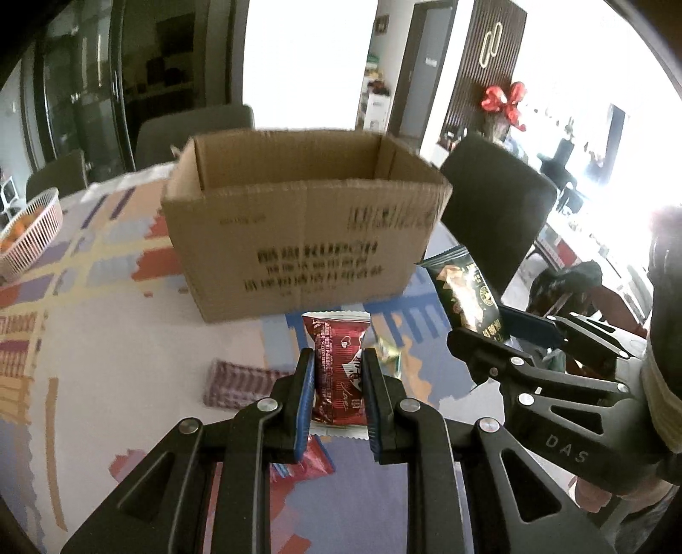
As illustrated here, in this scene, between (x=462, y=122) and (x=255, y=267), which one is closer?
(x=255, y=267)

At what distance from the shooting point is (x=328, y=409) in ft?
0.335

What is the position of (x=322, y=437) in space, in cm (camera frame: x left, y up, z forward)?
(1.3, -12.5, 19.7)

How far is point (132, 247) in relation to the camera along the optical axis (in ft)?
1.005

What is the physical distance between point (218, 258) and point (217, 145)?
0.483 feet

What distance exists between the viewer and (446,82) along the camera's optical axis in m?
1.707

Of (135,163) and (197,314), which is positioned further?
(135,163)

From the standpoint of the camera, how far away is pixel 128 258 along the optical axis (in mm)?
292

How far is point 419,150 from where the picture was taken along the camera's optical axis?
2.450 m

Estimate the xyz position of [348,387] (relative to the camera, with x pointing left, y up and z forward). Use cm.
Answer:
(-0.4, -4.1, 10.5)

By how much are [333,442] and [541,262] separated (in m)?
2.241

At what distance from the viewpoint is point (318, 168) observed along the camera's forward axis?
0.295 meters

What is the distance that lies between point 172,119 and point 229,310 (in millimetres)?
675

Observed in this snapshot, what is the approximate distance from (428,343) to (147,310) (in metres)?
0.325

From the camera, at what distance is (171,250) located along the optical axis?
0.312 meters

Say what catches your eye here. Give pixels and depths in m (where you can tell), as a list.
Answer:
- striped purple packet [243,384]: 0.212 m
- patterned tablecloth [107,324]
- corrugated cardboard box [299,239]: 0.196 m
- glossy red snack packet [337,371]: 0.106 m

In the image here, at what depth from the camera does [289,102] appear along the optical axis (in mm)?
1043
